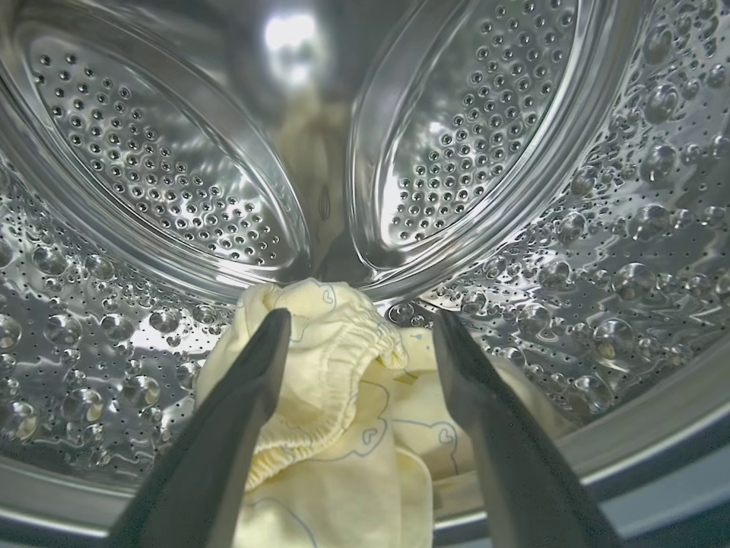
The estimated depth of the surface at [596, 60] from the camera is 28.0 cm.
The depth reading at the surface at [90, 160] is 31.3 cm.
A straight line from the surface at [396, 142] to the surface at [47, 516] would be 33.7 cm long.
